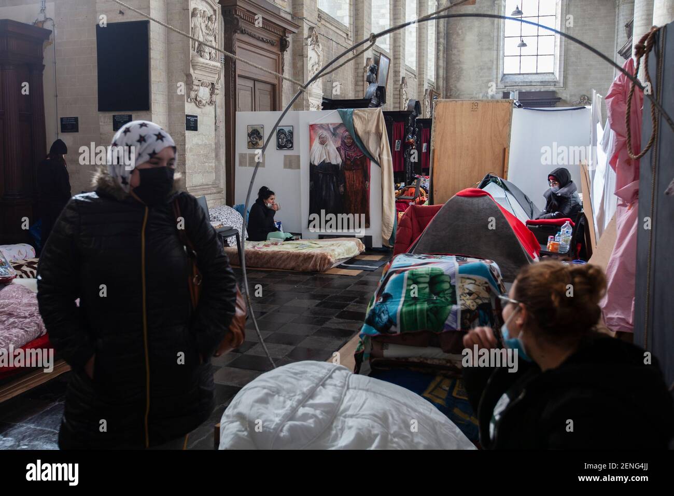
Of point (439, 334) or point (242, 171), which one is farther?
point (242, 171)

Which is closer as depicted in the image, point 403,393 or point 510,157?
point 403,393

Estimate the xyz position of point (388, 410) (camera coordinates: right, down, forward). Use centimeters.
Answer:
(19, 61, 225)

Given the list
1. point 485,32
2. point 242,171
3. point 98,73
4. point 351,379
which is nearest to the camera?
point 351,379

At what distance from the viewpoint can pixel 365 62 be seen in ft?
52.5

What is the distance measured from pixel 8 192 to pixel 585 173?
23.9 ft

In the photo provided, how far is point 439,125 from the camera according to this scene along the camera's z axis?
7.32 m

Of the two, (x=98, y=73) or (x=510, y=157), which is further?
(x=510, y=157)

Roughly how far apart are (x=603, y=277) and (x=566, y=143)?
9876 mm

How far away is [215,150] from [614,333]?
7.53 meters

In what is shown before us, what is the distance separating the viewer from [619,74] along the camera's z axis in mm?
3576

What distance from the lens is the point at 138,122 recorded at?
192 cm

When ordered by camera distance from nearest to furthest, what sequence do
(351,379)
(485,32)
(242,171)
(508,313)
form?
(508,313), (351,379), (242,171), (485,32)

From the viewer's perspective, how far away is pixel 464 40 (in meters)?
26.1

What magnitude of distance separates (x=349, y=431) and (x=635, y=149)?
244 centimetres

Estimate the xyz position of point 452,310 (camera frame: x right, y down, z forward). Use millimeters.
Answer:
(556, 300, 2871)

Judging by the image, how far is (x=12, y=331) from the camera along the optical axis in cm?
410

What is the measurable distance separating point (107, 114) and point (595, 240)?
257 inches

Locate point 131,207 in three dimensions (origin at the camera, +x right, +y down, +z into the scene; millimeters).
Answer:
(-661, -130, 1929)

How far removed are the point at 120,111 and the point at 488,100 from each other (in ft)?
16.1

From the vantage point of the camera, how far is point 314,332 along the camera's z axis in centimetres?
506

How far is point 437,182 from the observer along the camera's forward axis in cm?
744

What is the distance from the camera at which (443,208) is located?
425 centimetres
